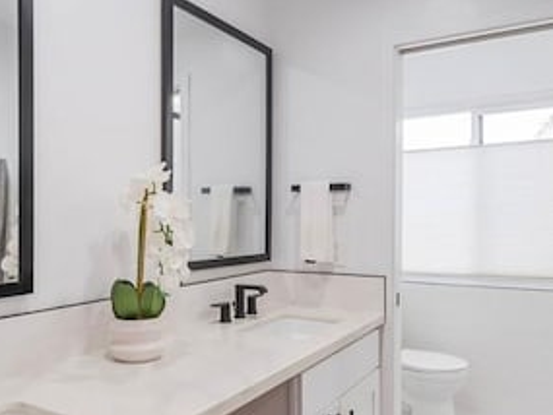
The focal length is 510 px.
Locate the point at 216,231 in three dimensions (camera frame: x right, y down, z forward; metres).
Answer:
(-0.25, 0.11, 2.13)

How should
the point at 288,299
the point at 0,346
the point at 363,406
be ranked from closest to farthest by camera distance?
1. the point at 0,346
2. the point at 363,406
3. the point at 288,299

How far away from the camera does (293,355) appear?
1504 millimetres

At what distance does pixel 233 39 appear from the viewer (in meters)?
2.22

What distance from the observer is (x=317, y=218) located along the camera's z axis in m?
2.26

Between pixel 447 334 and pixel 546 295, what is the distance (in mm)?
632

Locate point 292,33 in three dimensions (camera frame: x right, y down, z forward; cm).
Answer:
(7, -82, 244)

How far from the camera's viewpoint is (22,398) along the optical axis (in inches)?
45.4

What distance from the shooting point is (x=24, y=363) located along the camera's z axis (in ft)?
4.35

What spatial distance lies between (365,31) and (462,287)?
5.91ft

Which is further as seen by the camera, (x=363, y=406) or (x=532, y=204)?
(x=532, y=204)

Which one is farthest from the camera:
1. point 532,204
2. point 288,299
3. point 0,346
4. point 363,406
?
point 532,204

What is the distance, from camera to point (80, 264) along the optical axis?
153 centimetres

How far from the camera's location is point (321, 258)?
224cm

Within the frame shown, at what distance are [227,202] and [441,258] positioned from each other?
1.83m

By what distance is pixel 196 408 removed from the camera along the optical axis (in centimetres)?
108

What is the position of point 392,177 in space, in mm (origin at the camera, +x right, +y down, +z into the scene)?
(494, -124, 2177)

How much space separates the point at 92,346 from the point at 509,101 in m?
2.88

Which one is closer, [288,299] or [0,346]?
[0,346]

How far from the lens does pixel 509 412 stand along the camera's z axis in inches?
121

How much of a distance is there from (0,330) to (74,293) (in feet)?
0.83

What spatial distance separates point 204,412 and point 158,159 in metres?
1.00

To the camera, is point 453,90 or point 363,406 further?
point 453,90
